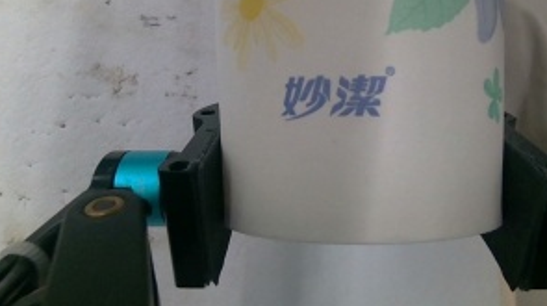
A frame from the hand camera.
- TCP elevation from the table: 70 millimeters
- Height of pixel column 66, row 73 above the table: 0 millimeters
